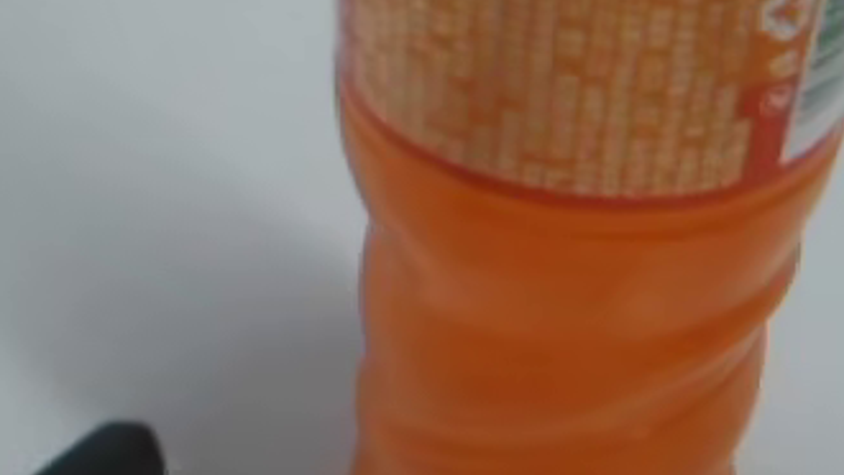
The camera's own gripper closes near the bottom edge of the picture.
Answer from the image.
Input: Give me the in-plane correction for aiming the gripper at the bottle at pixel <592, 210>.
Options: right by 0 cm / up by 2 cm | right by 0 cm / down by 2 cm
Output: right by 0 cm / up by 2 cm
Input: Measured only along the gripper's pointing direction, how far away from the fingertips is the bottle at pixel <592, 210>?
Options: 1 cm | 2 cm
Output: 1 cm
